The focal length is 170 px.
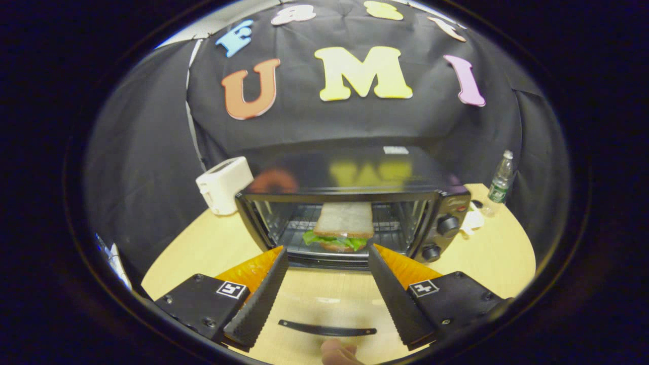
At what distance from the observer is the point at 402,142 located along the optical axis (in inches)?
21.43

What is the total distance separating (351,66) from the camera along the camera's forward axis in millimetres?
442

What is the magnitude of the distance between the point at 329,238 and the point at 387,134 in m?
0.460

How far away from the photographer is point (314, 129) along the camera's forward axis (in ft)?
1.916

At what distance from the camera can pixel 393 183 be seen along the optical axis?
0.213 meters

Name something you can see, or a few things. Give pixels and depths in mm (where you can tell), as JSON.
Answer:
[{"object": "plastic bottle", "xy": [501, 178]}, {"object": "electric oven", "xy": [365, 177], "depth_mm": 240}, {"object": "white toaster", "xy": [223, 185], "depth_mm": 462}]

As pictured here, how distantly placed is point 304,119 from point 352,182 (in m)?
0.454

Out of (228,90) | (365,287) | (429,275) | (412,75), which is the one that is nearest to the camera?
(429,275)

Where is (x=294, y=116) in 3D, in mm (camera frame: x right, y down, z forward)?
(-121, -300, 565)

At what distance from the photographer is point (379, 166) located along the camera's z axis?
0.275 meters

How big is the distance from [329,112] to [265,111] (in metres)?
0.257

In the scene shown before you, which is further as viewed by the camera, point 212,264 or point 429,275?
point 212,264

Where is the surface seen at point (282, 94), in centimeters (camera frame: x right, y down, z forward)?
(-16.8, -40.1, 52.7)

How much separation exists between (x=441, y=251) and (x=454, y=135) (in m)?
0.543

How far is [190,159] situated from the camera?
52.4 cm

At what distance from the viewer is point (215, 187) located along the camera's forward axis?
0.445m

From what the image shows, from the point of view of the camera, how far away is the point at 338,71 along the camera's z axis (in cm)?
46.2

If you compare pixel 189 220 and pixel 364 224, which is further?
pixel 189 220
